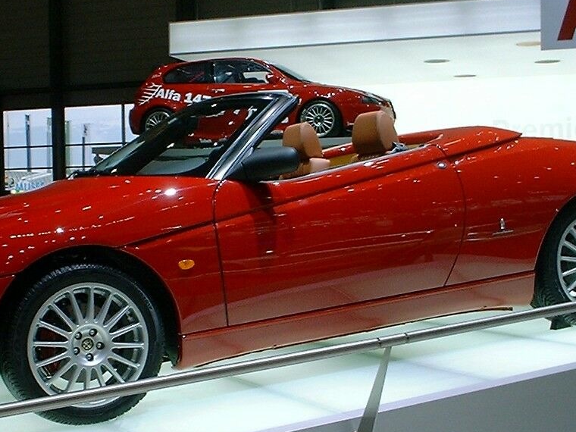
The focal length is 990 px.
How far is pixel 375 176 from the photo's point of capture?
153 inches

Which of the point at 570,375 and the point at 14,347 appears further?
the point at 570,375

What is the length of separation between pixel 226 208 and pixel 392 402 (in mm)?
893

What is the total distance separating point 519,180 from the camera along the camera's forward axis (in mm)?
4219

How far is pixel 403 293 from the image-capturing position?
3849mm

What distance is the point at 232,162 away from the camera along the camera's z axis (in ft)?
11.9

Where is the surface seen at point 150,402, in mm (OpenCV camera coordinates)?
(-498, 677, 3548)

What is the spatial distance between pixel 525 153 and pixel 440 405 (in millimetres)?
1325

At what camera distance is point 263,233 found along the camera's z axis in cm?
350

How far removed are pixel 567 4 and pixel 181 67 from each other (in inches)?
123

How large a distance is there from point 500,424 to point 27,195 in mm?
1941

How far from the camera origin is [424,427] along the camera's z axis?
3.50 metres

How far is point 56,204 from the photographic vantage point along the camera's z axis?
3.33 m

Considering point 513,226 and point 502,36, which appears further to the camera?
point 502,36

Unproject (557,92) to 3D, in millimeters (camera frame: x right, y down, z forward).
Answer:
(2616, -1201, 9829)

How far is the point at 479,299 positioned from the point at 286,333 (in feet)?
3.19

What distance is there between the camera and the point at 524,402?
3.75 metres

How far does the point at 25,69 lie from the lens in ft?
52.6

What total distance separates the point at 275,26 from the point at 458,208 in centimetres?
458

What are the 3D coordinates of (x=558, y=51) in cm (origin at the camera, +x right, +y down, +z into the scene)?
(227, -138, 851)

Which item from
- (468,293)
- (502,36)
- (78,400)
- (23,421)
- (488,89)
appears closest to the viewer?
(78,400)

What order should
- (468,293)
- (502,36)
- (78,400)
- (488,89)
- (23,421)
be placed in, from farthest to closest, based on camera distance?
(488,89)
(502,36)
(468,293)
(23,421)
(78,400)

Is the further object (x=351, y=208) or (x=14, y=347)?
(x=351, y=208)
